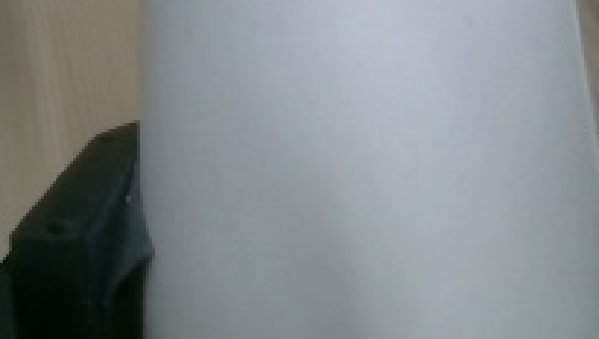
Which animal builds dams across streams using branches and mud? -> Beavers build dams across streams using branches and mud.
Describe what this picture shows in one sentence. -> A plain, pale grey object fills most of the blurry close-up view, with a black gripper-like part at the lower left and a light wood-look surface behind.
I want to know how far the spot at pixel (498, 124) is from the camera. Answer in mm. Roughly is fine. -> about 61 mm
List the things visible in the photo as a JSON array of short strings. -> ["pale grey object", "black gripper part", "light wood-look surface"]
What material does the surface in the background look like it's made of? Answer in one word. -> Wood
